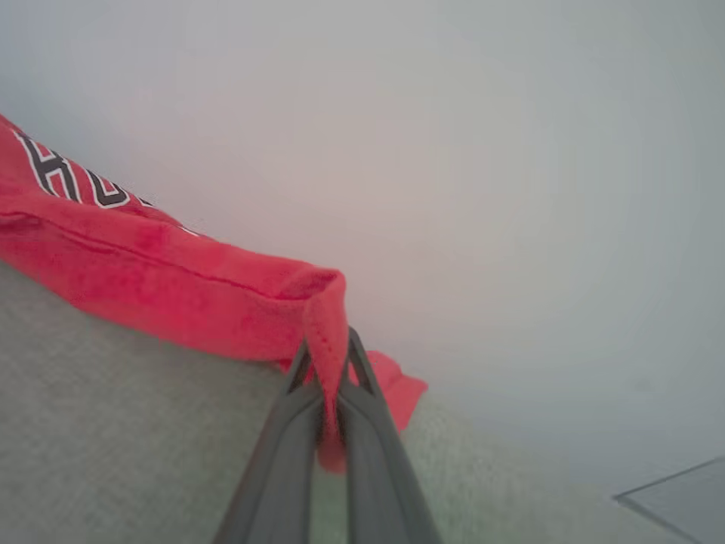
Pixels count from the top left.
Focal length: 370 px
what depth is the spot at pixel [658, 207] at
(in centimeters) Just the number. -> 25.8
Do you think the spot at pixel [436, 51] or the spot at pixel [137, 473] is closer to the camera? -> spot at pixel [137, 473]
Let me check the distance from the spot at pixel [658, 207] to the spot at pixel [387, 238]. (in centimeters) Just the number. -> 18.3
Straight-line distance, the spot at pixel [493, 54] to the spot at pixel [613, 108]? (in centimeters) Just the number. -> 7.8
